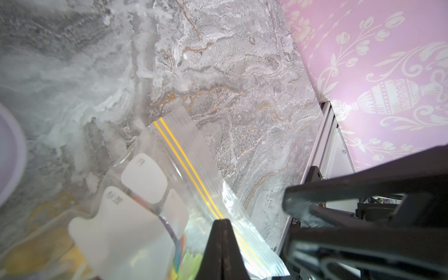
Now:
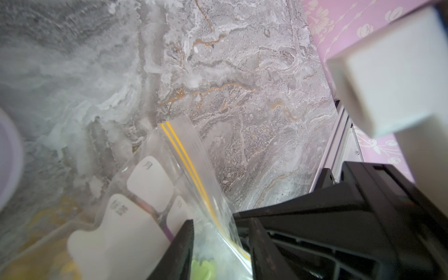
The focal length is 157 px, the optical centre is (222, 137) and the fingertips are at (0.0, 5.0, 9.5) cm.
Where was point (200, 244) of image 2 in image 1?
[193, 237]
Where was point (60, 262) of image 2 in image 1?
[60, 249]
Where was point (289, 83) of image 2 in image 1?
[275, 87]
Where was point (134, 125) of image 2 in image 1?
[127, 125]
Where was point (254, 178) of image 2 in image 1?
[244, 175]
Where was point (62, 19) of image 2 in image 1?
[61, 30]
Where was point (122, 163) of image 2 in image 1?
[116, 160]
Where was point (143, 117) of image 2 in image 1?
[136, 117]
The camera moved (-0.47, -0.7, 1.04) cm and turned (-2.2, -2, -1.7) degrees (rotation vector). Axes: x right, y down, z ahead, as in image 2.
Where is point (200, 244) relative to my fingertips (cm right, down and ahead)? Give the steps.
In image 1: (193, 237)
Lens distortion: small, but non-square pixels can throw off triangulation
Depth ≈ 13.1 cm
Right of the camera ≈ -1.8 cm
Down from the camera ≈ 8.3 cm
Offset = (right, down, depth) - fingertips = (-1.8, 8.3, 13.1) - (0.0, 5.0, 9.5) = (-1.8, 3.3, 3.6) cm
Would closing now pinch that exact spot? no
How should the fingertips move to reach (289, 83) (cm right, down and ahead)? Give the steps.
In image 1: (275, 87)
Lens distortion: small
Without the rotation = (275, 87) rotated by (2.2, 2, 1.7) degrees = (284, 81)
Parallax in x = 284 - 289 = -5 px, too small to triangulate
Depth ≈ 23.9 cm
Right of the camera ≈ 10.3 cm
Down from the camera ≈ -7.7 cm
Offset = (right, down, depth) - fingertips = (10.3, -7.7, 23.9) - (0.0, 5.0, 9.5) = (10.3, -12.7, 14.4) cm
Would closing now pinch that exact spot? no
